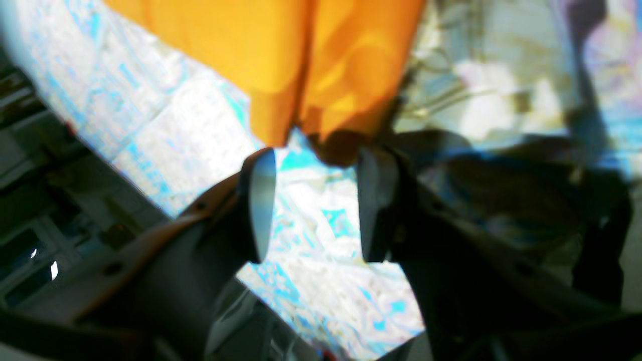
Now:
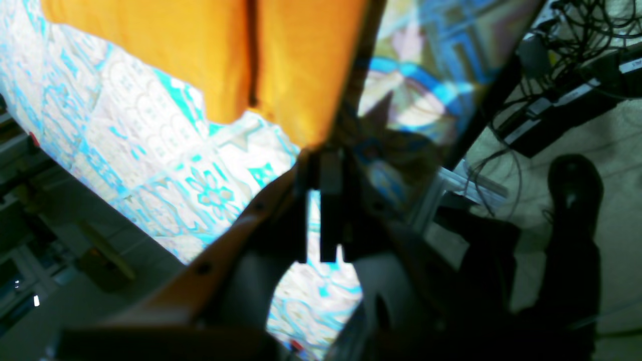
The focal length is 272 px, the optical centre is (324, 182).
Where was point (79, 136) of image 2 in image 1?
[129, 139]
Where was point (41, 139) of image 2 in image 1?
[80, 130]
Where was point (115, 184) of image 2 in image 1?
[159, 184]
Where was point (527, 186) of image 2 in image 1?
hidden
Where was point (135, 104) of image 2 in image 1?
[202, 129]
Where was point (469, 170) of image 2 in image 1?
hidden
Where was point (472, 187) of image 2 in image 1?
hidden
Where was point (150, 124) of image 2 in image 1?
[214, 148]
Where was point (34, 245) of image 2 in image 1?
[61, 217]
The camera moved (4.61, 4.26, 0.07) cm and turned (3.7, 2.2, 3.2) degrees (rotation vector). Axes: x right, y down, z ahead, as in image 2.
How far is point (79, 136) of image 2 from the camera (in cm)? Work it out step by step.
Same point in image 1: (129, 139)
Lens distortion: small
Corrected for the turn = (129, 139) rotated by (-3.7, -2.2, -3.2) degrees = (112, 167)
Disparity in x = 112 - 79 = 33 px
Pixels from centre = 112 - 324 = -212 px
Depth = (focal length * move right - pixels from centre * move ahead) / disparity = (272 * 4.61 - (-212) * 0.07) / 33 = (1253.92 - (-14.84)) / 33 = 1268.76 / 33 = 38.4 cm
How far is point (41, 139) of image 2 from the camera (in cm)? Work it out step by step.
Same point in image 1: (80, 130)
Lens distortion: small
Corrected for the turn = (80, 130) rotated by (-3.7, -2.2, -3.2) degrees = (61, 161)
Disparity in y = 161 - 139 = 22 px
Pixels from centre = 161 - 182 = -21 px
Depth = (focal length * move down - pixels from centre * move ahead) / disparity = (272 * 4.26 - (-21) * 0.07) / 22 = (1158.72 - (-1.47)) / 22 = 1160.19 / 22 = 52.7 cm
